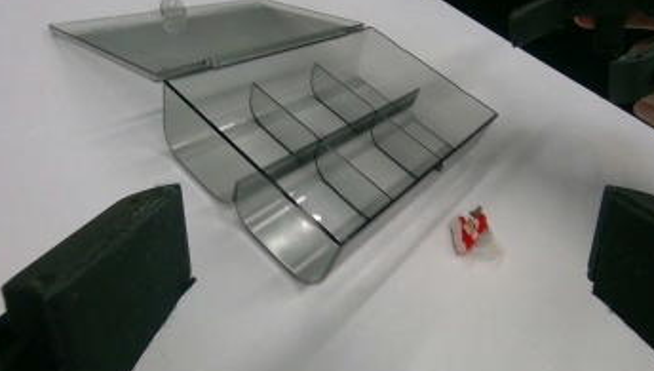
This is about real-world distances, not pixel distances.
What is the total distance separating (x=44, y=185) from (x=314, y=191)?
0.442 ft

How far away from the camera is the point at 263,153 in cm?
25.7

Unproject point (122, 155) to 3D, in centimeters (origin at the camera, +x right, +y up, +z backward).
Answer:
(-10.9, 1.7, -22.8)

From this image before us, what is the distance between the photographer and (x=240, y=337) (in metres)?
0.181

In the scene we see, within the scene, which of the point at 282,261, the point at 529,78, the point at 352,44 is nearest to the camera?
the point at 282,261

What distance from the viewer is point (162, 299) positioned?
7.9 centimetres

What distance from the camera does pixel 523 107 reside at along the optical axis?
0.409m

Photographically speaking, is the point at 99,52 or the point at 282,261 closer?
the point at 282,261

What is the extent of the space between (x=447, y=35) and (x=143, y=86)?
0.353 m

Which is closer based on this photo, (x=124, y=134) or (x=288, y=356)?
(x=288, y=356)

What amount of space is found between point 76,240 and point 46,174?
0.571 ft

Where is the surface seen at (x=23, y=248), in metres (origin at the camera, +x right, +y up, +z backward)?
(-0.127, -0.026, -0.181)

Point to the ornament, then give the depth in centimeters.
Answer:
[470,229], 24.5 centimeters

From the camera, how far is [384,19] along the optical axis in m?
0.450

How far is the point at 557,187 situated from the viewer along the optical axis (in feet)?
1.082

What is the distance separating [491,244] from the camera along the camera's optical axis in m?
0.262

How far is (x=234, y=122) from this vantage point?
26.8 cm

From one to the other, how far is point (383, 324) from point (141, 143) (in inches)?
6.43
